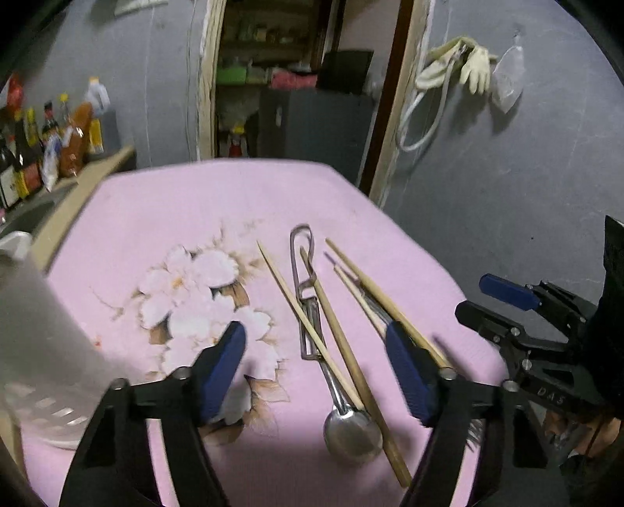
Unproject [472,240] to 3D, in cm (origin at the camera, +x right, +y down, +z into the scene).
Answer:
(56.8, -7.9, 71.8)

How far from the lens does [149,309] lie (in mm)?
163

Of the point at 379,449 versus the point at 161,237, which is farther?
the point at 161,237

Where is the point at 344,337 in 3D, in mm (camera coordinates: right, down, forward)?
(25, 58, 179)

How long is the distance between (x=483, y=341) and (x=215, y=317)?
0.249m

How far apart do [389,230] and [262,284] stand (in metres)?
0.182

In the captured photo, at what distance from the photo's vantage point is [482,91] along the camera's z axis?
1.496 feet

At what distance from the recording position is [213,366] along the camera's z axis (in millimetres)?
76

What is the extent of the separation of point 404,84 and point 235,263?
3.004 feet

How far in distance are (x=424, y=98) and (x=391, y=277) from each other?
837mm

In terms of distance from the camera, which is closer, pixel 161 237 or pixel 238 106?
pixel 161 237

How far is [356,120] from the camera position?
108.6cm

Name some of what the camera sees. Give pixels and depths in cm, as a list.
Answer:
- metal spoon (353,431): 12.4 cm

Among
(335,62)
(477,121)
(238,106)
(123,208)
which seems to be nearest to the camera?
(123,208)

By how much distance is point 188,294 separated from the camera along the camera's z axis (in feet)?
0.597

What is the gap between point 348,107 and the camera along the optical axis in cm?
101.9

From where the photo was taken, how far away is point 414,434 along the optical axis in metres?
0.123

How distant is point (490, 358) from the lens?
6.74 inches
